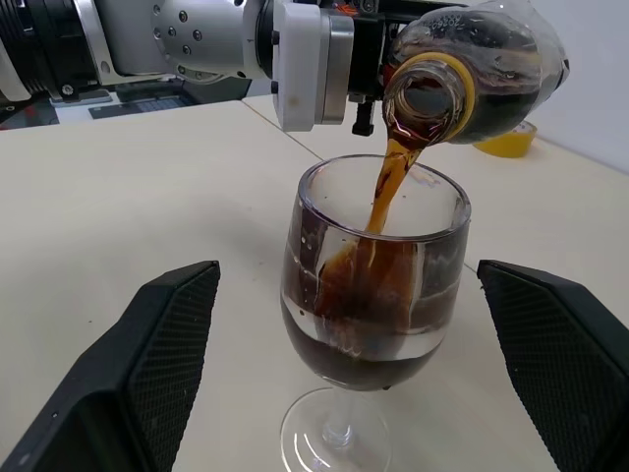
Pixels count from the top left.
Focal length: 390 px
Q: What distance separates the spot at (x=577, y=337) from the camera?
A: Somewhere near 0.067 meters.
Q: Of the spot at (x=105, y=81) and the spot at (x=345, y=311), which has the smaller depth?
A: Pretty sure it's the spot at (x=345, y=311).
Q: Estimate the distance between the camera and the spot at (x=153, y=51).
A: It's roughly 0.219 meters from the lens.
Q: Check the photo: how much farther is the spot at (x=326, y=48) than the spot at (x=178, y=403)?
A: I'd say 0.080 meters.
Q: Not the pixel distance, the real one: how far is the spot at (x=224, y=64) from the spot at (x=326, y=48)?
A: About 0.086 meters, straight-line.
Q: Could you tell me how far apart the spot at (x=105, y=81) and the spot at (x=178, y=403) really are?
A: Around 0.219 meters.
